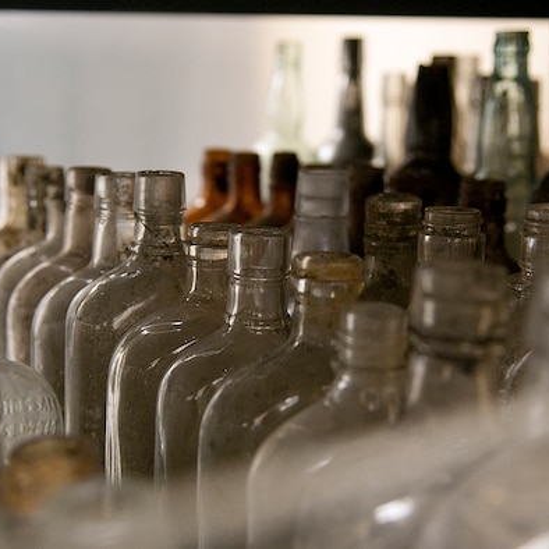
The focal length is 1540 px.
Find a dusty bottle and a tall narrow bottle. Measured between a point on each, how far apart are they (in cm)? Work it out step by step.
Dusty bottle: pixel (220, 358), depth ~ 80.0 cm
Tall narrow bottle: pixel (126, 298), depth ~ 87.6 cm
Difference across the image ~ 6.4 cm
Depth difference = 87.6 - 80.0 = 7.6 cm
Total distance = sqrt(difference across the image**2 + depth difference**2) = sqrt(6.4**2 + 7.6**2) = 9.9 cm
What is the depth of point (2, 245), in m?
1.09
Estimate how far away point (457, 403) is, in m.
0.66
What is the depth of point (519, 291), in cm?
82.6
